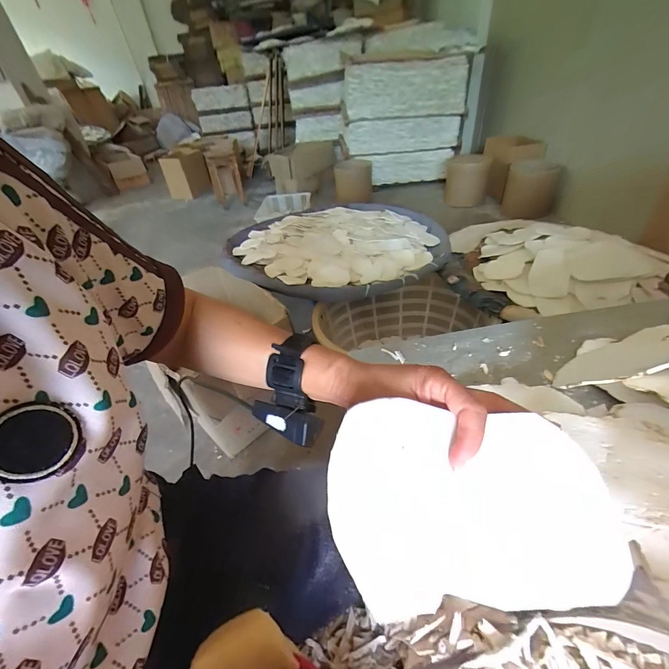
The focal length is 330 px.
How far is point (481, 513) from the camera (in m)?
0.212
